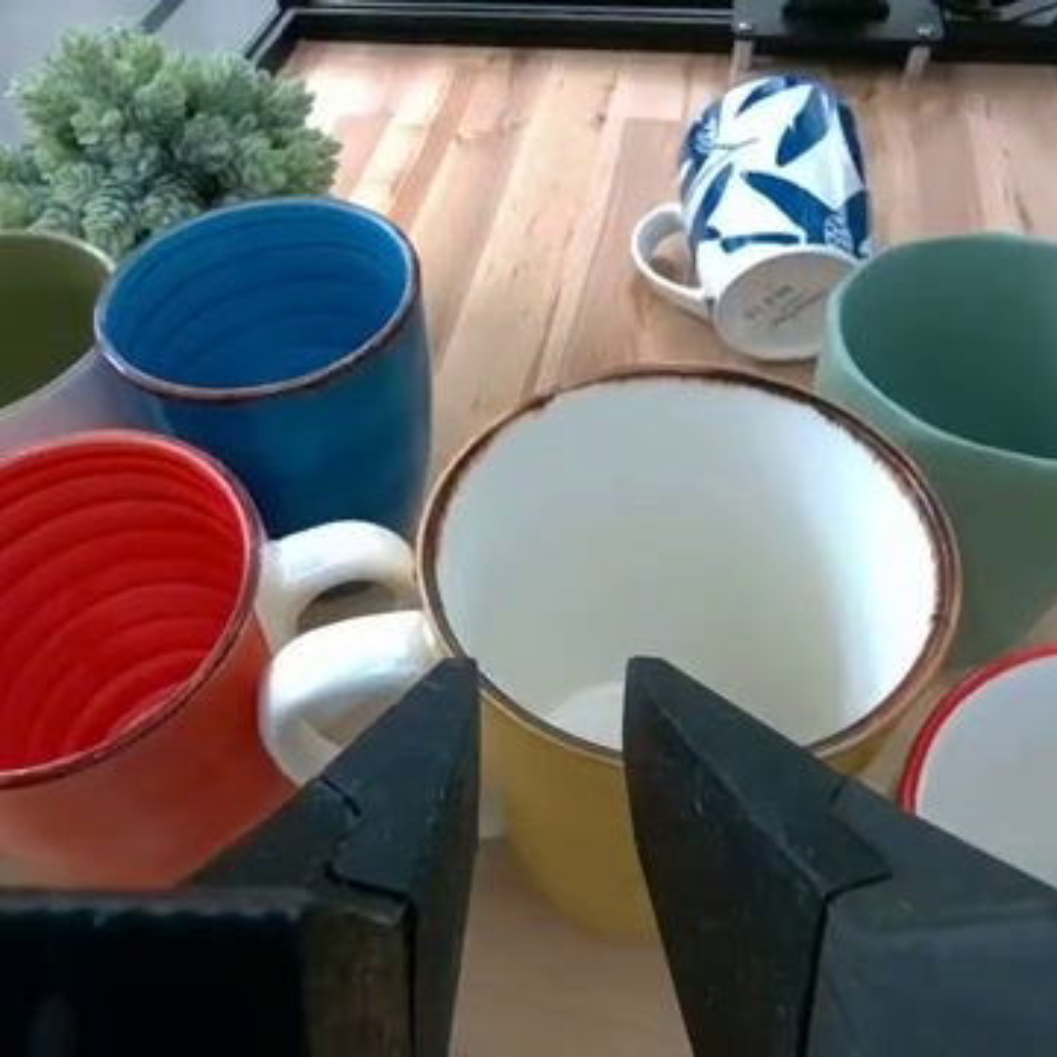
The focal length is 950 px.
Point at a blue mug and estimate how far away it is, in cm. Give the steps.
Location: (767, 215)
Opposite edges: (709, 322), (832, 91)
Apparent span = √((832 - 709)² + (322 - 91)²) = 262 px
Real span ≈ 11.7 cm
Distance from the camera = focal length · real span / apparent span = 950 · 11.7 / 262 = 42.4 cm
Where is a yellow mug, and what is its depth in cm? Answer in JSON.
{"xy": [682, 518], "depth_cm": 20.4}
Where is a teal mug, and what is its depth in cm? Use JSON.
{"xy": [1020, 356], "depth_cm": 26.4}
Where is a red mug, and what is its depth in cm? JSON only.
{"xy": [68, 606], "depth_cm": 23.2}
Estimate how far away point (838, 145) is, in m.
0.404
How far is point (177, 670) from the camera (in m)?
0.257
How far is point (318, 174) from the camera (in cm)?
38.7
